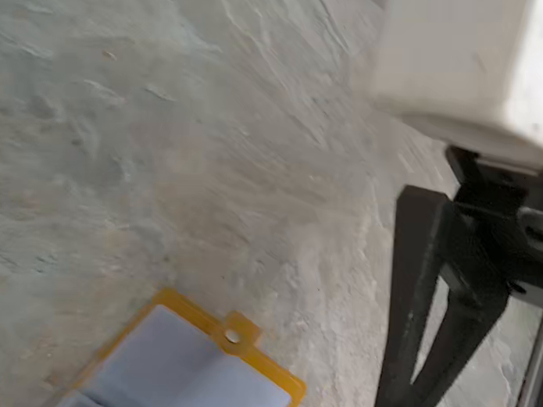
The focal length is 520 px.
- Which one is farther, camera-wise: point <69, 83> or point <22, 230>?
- point <69, 83>
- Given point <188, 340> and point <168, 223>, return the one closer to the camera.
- point <188, 340>
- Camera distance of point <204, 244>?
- about 38.7 cm
